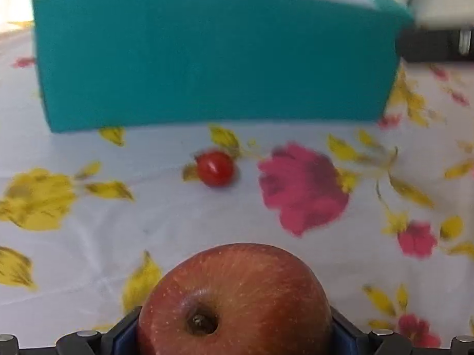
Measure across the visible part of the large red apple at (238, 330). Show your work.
Actual span: about 5.9 cm
Edges: (137, 330), (330, 330)
Span in the image = 330 - 137 = 193 px
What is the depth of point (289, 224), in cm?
23.0
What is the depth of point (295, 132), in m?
0.29
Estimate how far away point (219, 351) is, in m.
0.10
